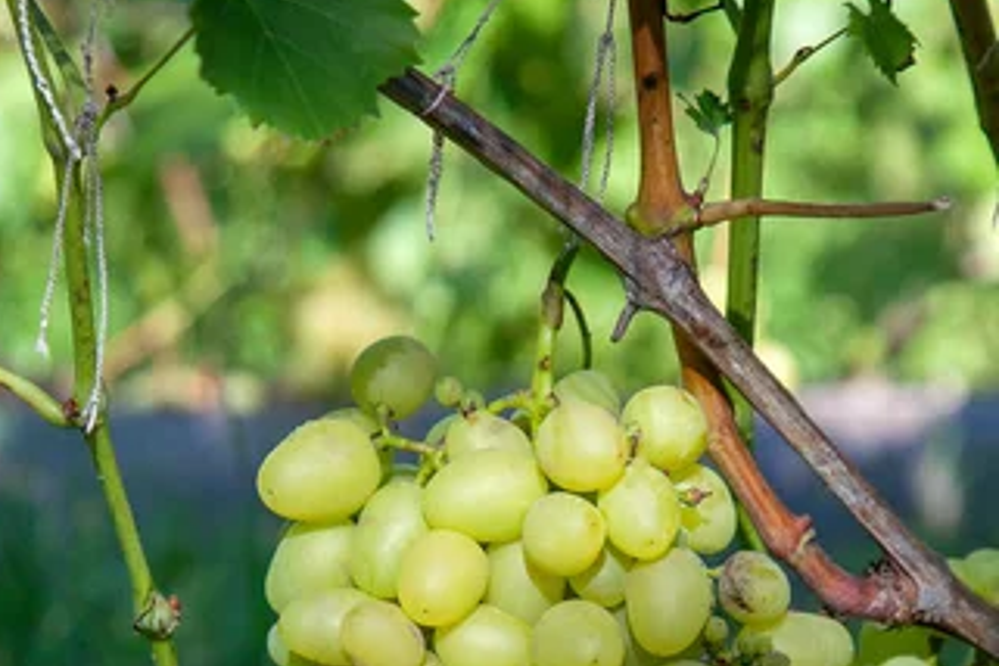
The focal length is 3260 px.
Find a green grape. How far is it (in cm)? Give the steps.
Pixel: (318, 471)
Edges: (262, 499), (371, 446)
Apparent size = sqrt((371 - 262)**2 + (499 - 446)**2) = 121 px
Real size ~ 3.1 cm
Distance = focal length * real size / apparent size = 3260 * 3.1 / 121 = 83.5 cm
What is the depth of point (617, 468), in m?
0.81
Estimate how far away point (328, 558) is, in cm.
85.1
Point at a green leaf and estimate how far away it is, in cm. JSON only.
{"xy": [303, 26], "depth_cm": 79.8}
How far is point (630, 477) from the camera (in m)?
0.81
